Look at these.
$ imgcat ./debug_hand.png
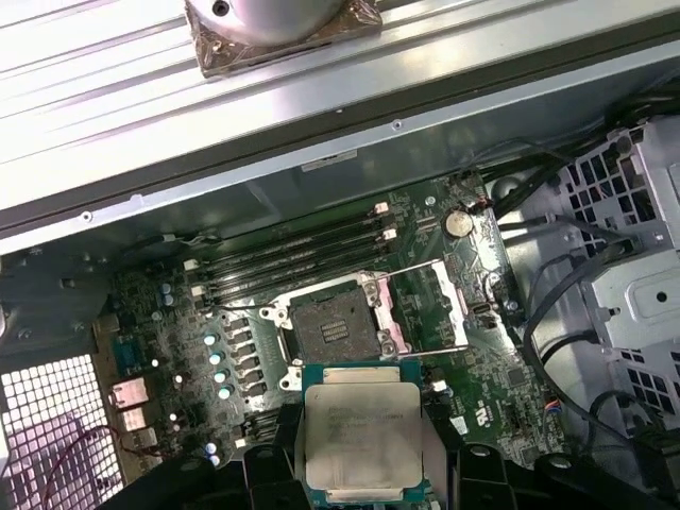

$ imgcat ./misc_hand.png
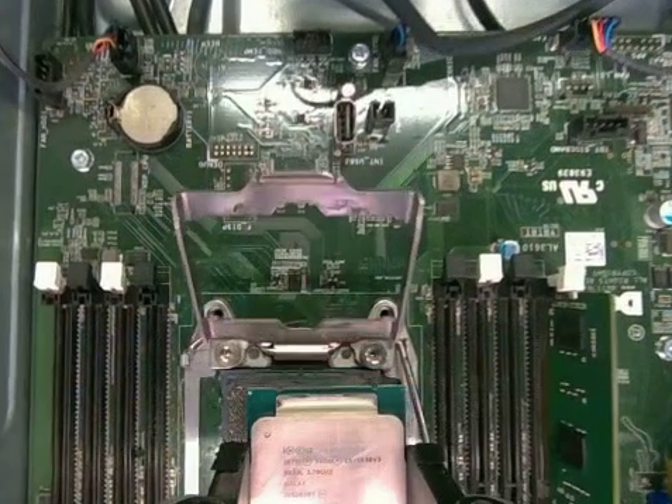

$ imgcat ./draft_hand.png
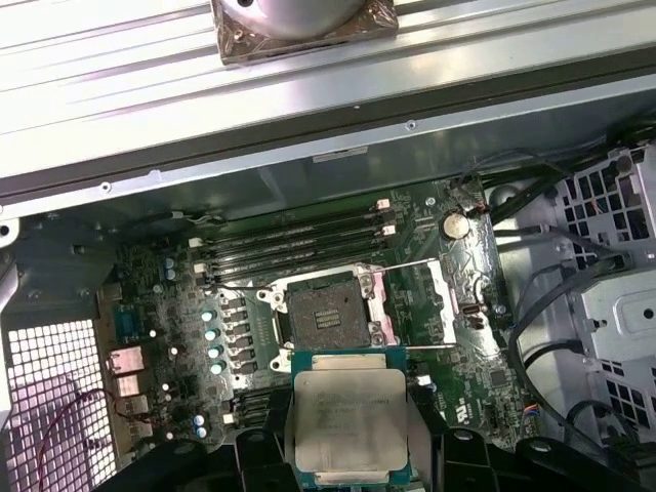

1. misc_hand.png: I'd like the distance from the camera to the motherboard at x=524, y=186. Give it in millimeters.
191
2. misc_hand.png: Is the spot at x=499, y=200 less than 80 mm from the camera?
no
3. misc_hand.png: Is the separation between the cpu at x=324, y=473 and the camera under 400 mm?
yes
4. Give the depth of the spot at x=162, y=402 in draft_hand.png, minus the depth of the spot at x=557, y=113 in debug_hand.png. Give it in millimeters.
60
